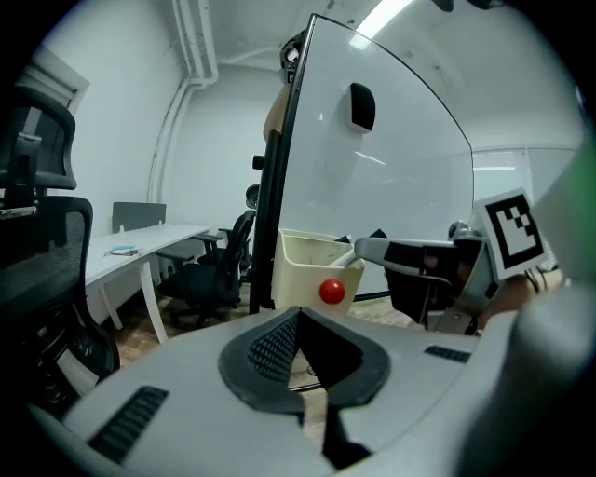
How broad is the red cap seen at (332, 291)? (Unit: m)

Probably around 0.031 meters.

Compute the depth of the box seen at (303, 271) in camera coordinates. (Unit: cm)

Around 15.9 centimeters.

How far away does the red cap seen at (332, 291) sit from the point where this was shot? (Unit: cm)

The camera is 15.6 centimeters from the red cap seen at (332, 291).

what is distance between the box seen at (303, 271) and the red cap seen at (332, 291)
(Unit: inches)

approx 1.7 inches

